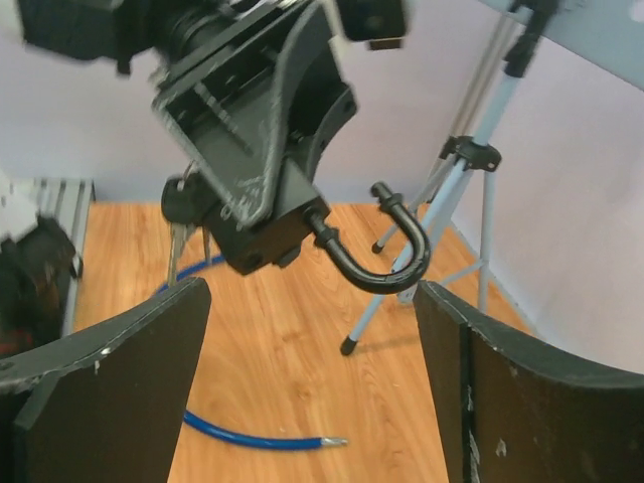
* **depth of the spot at pixel (x=265, y=149):** 19 centimeters.
* **lens-to-spot at pixel (x=388, y=25) distance:** 25 centimeters.
* **farther item, the spot at pixel (x=479, y=25) vs the spot at pixel (x=337, y=259):** The spot at pixel (x=479, y=25).
